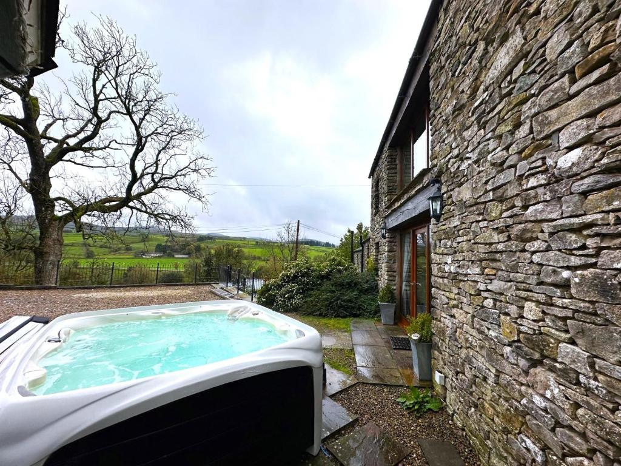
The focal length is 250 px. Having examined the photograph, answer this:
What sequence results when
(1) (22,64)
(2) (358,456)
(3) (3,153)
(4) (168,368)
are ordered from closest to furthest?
1. (1) (22,64)
2. (2) (358,456)
3. (4) (168,368)
4. (3) (3,153)

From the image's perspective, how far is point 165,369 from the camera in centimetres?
302

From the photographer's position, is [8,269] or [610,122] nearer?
[610,122]

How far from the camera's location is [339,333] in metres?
4.91

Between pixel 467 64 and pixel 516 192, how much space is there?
1559 mm

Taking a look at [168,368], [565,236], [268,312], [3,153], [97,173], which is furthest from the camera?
[97,173]

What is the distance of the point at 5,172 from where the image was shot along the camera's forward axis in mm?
8570

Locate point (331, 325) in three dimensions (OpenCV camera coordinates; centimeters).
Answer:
(45, 198, 545)

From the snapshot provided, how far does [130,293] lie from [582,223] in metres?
11.3

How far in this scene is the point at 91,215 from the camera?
960cm

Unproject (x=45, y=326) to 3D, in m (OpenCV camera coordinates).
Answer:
(-2.85, 1.00, 2.74)

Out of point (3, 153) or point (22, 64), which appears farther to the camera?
point (3, 153)

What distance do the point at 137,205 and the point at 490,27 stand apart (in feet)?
41.1

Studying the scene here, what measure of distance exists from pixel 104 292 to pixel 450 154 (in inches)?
453

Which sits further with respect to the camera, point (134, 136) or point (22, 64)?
point (134, 136)

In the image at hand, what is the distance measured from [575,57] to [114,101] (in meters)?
13.1

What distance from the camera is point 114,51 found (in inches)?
351

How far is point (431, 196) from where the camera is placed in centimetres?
303

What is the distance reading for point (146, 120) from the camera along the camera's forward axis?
10453mm

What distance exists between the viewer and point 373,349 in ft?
13.4

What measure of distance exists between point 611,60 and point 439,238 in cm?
197

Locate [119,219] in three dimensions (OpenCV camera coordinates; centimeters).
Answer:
(-768, -55, 1020)

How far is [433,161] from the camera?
3215mm
